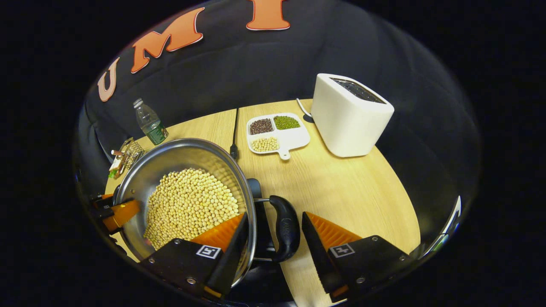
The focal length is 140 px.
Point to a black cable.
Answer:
[234, 128]

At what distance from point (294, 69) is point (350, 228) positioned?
0.620 m

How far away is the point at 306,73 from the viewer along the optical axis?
1.521ft

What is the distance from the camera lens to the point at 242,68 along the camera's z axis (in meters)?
0.414

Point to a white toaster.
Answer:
(349,115)

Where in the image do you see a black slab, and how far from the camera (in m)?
(255, 187), 0.243 m

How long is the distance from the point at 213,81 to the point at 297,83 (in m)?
0.354

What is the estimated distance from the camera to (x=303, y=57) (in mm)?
397

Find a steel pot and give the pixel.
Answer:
(179, 155)

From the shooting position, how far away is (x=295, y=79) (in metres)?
0.489

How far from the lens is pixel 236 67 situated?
1.321 feet

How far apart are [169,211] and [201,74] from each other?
20.96 inches

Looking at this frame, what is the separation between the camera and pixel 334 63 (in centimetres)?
41.8

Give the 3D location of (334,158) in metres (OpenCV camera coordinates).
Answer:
(0.152, 0.004, 0.323)

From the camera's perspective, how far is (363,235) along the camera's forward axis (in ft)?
0.623

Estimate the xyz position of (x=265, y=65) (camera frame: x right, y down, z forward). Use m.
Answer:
(-0.035, -0.402, 0.420)

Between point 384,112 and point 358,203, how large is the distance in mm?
221

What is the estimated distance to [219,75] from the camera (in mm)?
412
